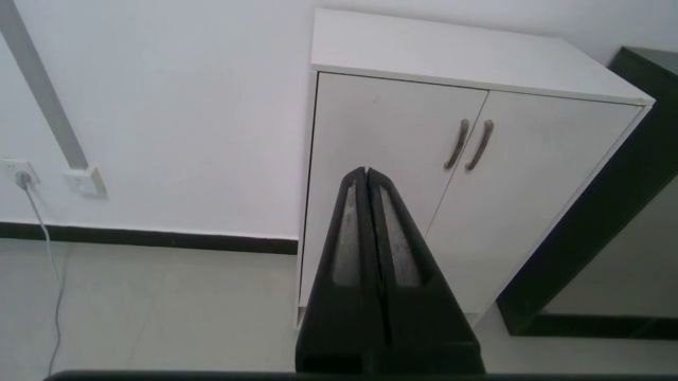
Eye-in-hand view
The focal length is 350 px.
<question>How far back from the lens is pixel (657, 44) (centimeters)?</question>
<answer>About 70.9 cm.</answer>
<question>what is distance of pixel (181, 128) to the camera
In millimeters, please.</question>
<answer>Pixel (181, 128) sits about 792 mm away.</answer>
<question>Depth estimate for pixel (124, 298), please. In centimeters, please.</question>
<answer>About 94.5 cm from the camera.</answer>
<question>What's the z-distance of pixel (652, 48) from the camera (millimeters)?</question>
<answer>The camera is 712 mm from pixel (652, 48).</answer>
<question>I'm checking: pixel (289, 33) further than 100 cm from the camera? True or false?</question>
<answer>false</answer>
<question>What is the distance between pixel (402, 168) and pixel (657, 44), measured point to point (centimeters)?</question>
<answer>Close to 63.6 cm.</answer>
